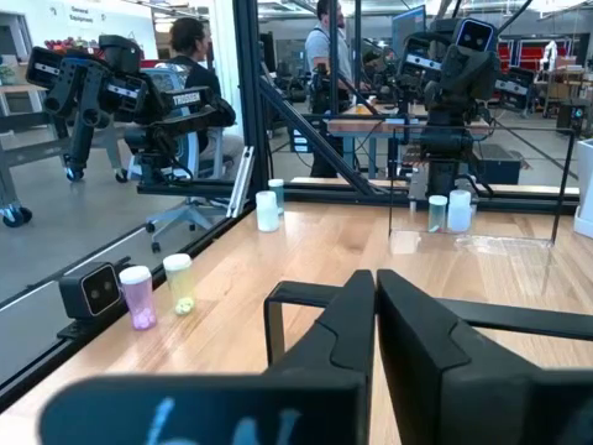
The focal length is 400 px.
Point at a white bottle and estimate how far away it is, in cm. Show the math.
Pixel: (267, 216)
Opposite edges: (266, 191), (268, 231)
Size in the image = sqrt((268 - 266)^2 + (231 - 191)^2) = 40 px
Actual size: about 6.6 cm
Distance from the camera = focal length * actual size / size in the image = 400 * 6.6 / 40 = 66.0 cm
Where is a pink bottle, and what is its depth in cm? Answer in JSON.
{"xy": [136, 276], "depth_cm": 39.2}
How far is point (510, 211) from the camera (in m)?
0.728
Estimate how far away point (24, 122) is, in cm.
330.2
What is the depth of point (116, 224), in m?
3.158
